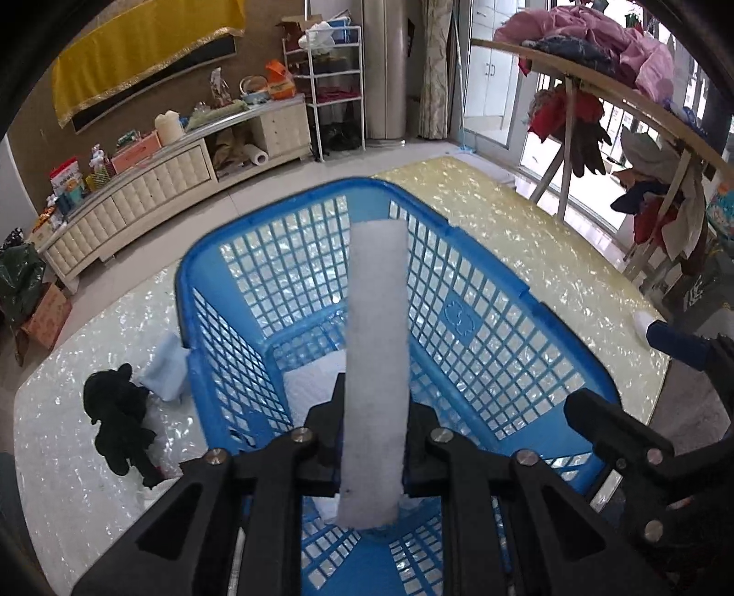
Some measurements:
How far into the scene is the pale blue cloth, counting from the camera? A rough figure will do.

0.23m.

Determine whether the white foam slab is narrower than 0.028m. Yes or no?

Yes.

please estimate depth for the white foam slab
A rough figure will do.

0.07m.

